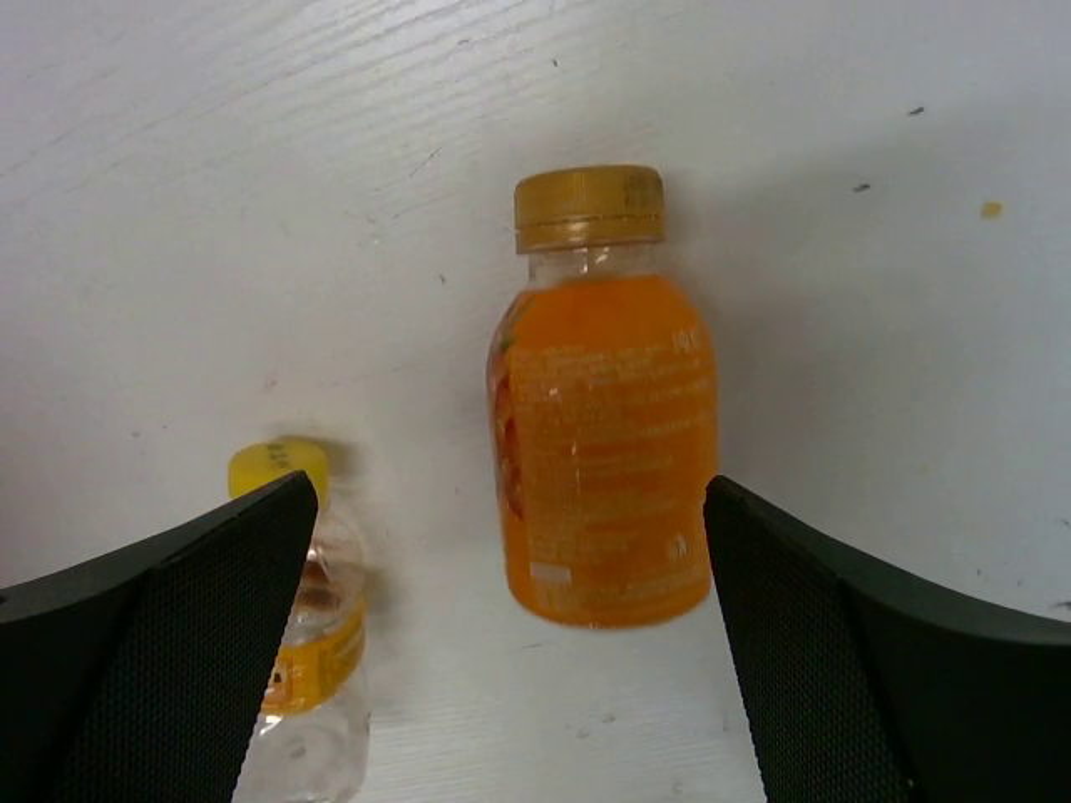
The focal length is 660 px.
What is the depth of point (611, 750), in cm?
30.0
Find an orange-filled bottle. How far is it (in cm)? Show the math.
Location: (599, 360)
Edges: (601, 166), (601, 626)
Size in pixels = 626 - 166 = 460 px
Physical size ~ 11.4 cm
Distance from the camera = focal length * physical size / size in pixels = 660 * 11.4 / 460 = 16.4 cm
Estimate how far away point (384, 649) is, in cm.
28.8
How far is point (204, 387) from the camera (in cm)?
23.8
